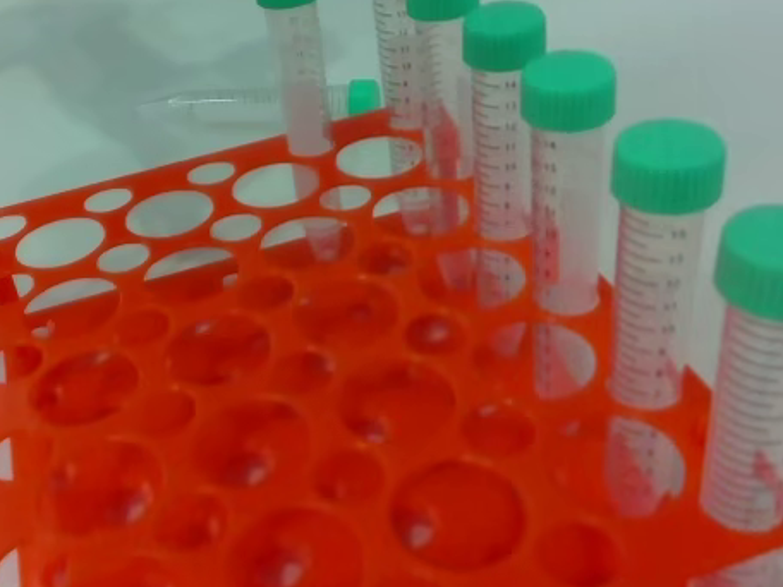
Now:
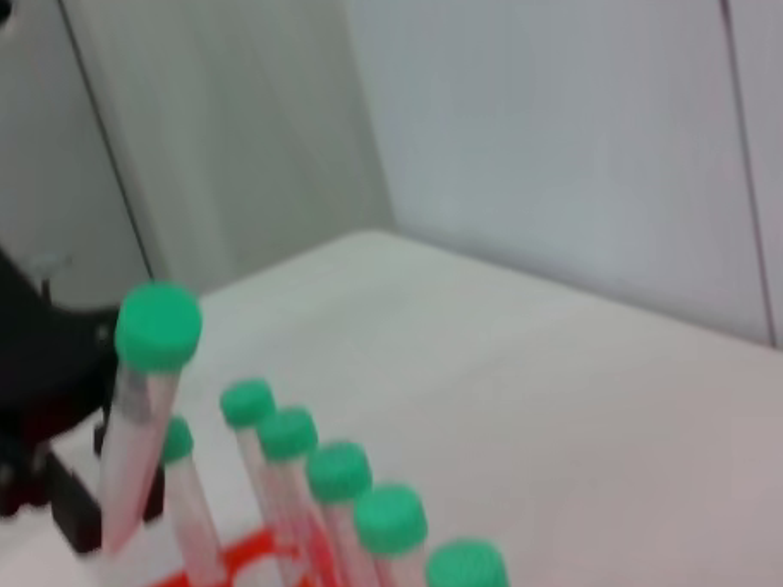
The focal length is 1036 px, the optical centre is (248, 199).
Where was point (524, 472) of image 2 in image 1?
[682, 112]
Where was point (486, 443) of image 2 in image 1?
[642, 77]
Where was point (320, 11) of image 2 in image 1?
out of view
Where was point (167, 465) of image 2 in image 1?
[285, 10]
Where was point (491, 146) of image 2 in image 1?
out of view
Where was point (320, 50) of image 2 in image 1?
out of view
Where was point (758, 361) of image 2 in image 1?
out of view
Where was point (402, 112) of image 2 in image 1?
out of view
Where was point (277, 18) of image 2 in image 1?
out of view
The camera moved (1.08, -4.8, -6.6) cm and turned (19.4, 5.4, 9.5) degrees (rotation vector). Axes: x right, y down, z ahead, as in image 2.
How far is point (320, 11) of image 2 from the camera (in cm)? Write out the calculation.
Match in image 1: out of view, so can't triangulate
Estimated depth ≈ 118.0 cm
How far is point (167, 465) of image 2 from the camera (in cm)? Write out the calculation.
Match in image 1: (285, 10)
Lens distortion: small
With the camera's turn undone = (285, 10) rotated by (-19.4, -5.4, -9.5) degrees = (184, 368)
Shift in y = 368 - 465 = -97 px
Pixels from centre = 368 - 199 = 169 px
Depth = (focal length * move down - pixels from centre * move ahead) / shift = (1036 * (-4.8) - 169 * (-6.6)) / (-97) = (-4972.8 - (-1115.4)) / (-97) = -3857.4 / (-97) = 39.8 cm
